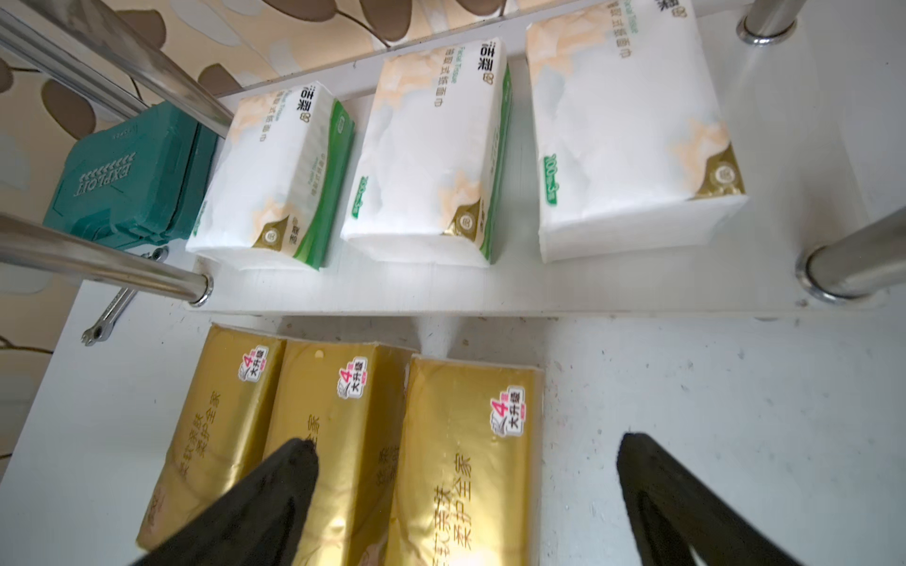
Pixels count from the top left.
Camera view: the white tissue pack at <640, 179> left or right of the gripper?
right
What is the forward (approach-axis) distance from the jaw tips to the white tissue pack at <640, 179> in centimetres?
8.7 cm
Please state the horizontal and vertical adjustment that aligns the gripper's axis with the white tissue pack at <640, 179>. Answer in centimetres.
8.1 cm to the right / 6.0 cm up
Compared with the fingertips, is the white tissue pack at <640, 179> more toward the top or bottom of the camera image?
top
